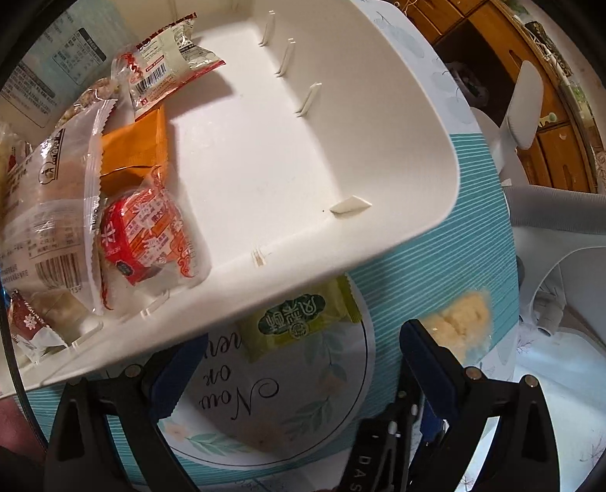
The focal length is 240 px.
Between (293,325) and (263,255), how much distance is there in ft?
0.14

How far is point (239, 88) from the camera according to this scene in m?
0.13

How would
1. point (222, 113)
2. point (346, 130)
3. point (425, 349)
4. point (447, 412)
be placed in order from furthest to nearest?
point (222, 113) > point (346, 130) > point (425, 349) > point (447, 412)

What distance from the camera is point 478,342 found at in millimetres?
145

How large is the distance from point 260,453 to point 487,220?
0.29 meters

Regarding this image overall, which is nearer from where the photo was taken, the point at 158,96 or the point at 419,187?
the point at 419,187

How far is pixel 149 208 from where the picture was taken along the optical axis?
0.317 feet

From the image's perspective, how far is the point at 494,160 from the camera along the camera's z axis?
0.25 m

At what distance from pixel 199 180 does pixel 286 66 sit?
9.6 cm

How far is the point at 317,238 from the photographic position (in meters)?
0.12

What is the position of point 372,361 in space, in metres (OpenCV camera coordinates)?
(0.050, 0.082, 0.152)

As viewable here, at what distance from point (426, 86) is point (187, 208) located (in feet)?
0.76

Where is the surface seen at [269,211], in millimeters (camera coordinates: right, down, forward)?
(-19, -20, 135)

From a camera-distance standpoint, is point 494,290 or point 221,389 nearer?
point 221,389

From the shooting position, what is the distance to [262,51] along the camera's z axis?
5.25 inches

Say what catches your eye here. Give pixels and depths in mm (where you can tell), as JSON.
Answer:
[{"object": "green packet", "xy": [299, 318], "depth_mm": 125}, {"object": "white tray", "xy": [341, 155], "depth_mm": 122}, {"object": "red packet", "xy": [142, 235], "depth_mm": 93}, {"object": "clear-wrapped bar", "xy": [51, 194]}, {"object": "noodle pack", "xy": [464, 316], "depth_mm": 139}, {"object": "red-and-white packet", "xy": [167, 54]}]

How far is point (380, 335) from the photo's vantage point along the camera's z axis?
15.3 centimetres

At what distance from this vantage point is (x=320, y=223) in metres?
0.14
